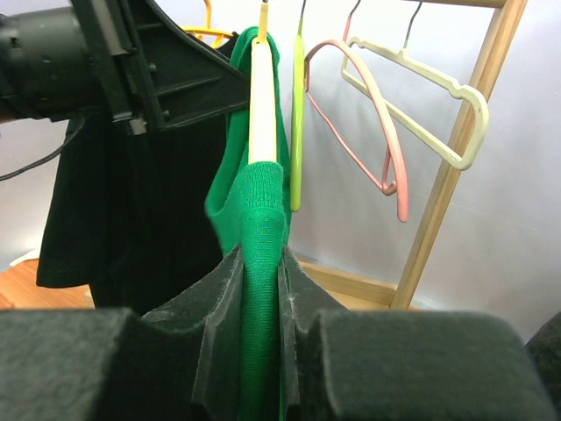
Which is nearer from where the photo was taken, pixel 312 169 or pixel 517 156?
pixel 517 156

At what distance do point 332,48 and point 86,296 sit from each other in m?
0.67

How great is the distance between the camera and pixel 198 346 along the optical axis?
0.172 ft

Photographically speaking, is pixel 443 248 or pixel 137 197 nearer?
pixel 137 197

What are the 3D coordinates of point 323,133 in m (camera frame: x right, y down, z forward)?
(0.094, -0.153, 0.704)

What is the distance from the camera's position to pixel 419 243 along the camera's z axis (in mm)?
504

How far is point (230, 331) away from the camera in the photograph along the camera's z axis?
0.09m

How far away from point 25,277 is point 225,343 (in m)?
0.81

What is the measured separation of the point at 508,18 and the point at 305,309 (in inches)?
16.47

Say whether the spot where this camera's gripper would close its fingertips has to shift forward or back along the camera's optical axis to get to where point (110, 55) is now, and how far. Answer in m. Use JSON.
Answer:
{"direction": "forward", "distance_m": 0.041}

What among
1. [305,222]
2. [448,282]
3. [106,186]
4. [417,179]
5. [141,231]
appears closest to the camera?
[106,186]

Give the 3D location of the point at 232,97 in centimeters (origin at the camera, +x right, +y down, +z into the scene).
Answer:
(-3.2, -7.9, 24.4)

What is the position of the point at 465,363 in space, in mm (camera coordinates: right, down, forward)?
(17, 14, 31)

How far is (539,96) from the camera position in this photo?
1.650 feet

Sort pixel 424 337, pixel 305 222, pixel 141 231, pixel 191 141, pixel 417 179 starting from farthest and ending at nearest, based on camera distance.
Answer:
pixel 305 222 > pixel 417 179 > pixel 191 141 > pixel 141 231 > pixel 424 337

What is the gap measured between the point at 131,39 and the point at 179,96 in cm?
4.5

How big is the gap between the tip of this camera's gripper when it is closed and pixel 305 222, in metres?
0.68

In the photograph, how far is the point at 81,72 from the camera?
7.86 inches

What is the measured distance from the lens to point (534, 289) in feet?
2.04

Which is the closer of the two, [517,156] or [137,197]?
[137,197]

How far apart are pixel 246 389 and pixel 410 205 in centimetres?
63.5

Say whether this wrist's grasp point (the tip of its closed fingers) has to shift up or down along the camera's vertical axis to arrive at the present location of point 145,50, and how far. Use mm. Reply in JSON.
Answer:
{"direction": "up", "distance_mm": 117}

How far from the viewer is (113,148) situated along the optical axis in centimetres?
36.9

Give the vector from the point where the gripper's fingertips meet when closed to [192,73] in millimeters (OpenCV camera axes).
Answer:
(-51, -109, 77)

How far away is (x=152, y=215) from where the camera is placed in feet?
1.40

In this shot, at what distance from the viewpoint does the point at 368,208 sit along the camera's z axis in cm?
72.3

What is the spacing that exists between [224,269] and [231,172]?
133 mm
